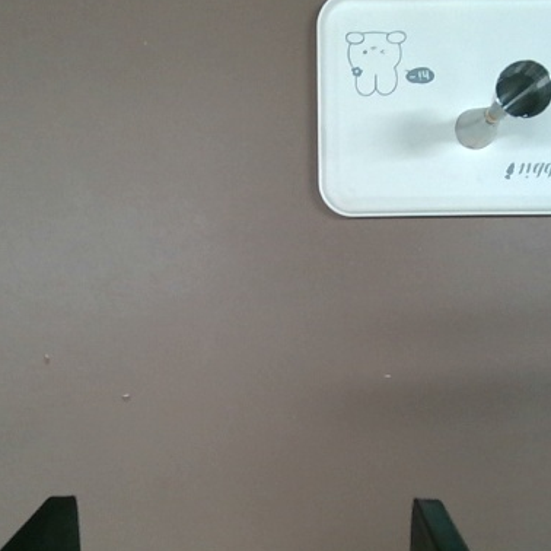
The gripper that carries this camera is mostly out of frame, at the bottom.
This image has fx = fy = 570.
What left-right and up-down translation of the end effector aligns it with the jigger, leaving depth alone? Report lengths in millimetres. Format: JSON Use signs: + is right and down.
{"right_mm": 205, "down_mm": -223}
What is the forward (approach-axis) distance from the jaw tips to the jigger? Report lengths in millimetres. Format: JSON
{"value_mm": 307}
